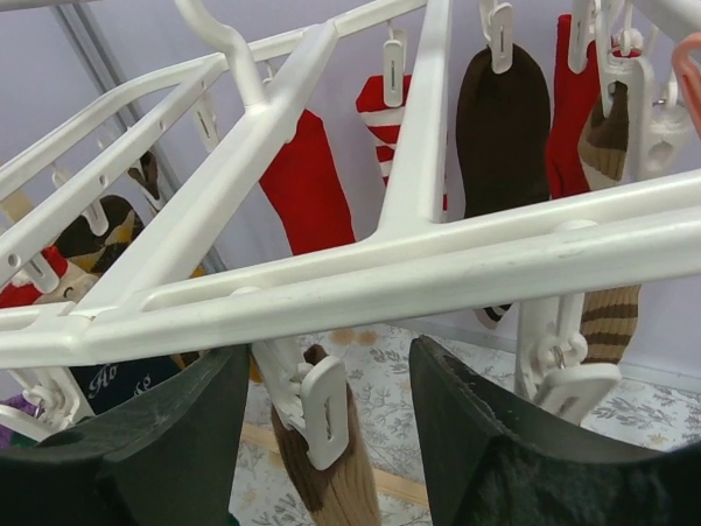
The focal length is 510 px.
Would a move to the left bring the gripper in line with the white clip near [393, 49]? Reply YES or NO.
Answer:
NO
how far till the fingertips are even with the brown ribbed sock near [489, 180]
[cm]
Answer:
around 24cm
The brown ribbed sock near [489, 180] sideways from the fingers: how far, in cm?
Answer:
right 12cm
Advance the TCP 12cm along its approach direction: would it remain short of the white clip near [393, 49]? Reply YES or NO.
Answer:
YES
